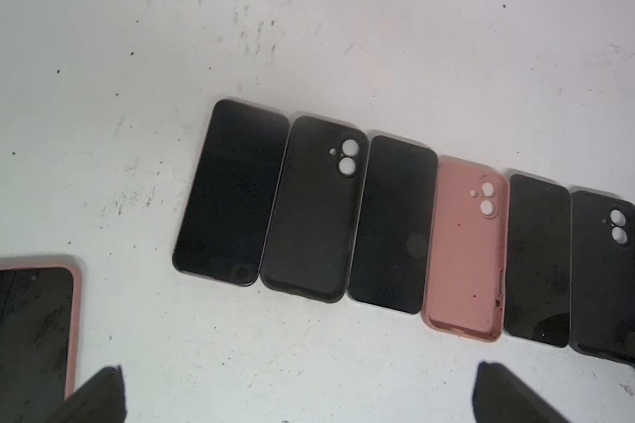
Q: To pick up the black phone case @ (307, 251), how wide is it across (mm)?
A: 73 millimeters
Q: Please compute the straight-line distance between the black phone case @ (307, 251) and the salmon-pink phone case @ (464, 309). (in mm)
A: 154 millimeters
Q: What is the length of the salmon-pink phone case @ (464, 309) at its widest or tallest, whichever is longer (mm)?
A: 154 millimeters
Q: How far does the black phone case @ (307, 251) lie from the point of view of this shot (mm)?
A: 311 millimeters
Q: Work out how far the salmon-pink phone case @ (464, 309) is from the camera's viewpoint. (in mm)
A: 328 millimeters
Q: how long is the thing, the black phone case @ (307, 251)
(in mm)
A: 150 millimeters
